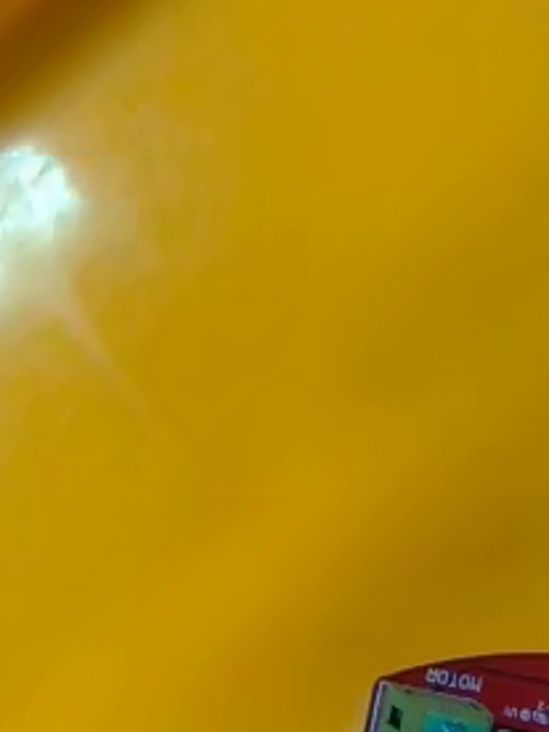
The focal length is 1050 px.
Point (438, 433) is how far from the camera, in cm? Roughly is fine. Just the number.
17
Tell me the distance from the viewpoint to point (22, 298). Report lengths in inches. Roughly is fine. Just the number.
6
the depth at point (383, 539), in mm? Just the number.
167
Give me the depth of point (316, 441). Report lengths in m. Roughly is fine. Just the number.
0.16
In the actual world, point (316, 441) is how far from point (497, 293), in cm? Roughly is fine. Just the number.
4
